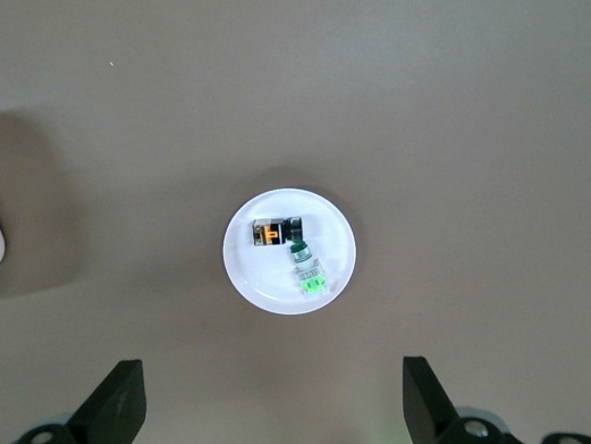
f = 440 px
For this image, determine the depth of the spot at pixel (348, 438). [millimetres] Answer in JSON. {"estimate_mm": 712}
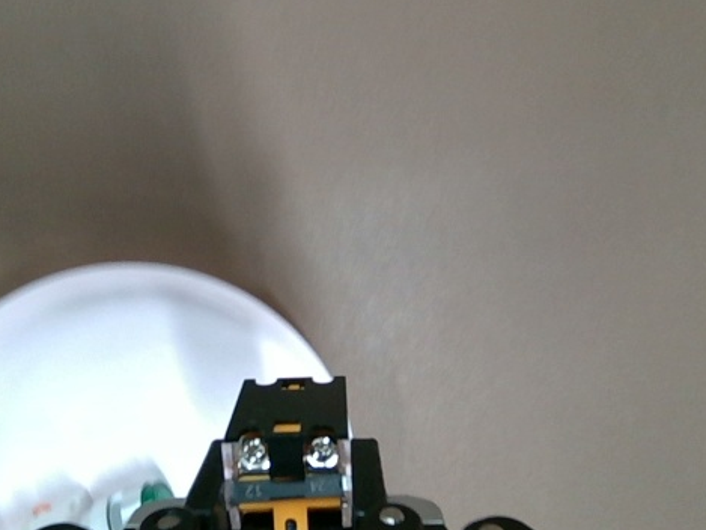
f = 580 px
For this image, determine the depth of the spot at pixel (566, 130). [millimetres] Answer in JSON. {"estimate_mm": 264}
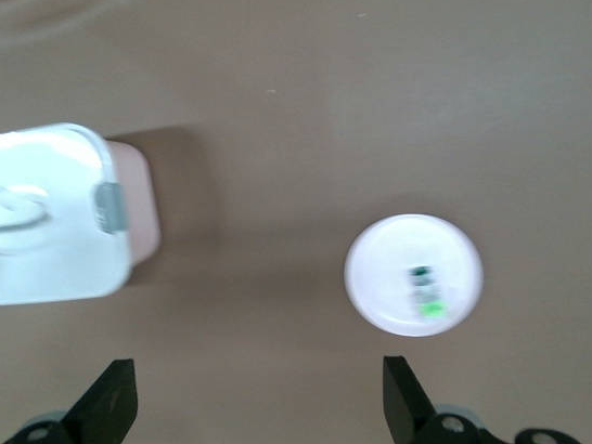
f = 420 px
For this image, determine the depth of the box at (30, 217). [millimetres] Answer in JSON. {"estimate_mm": 568}
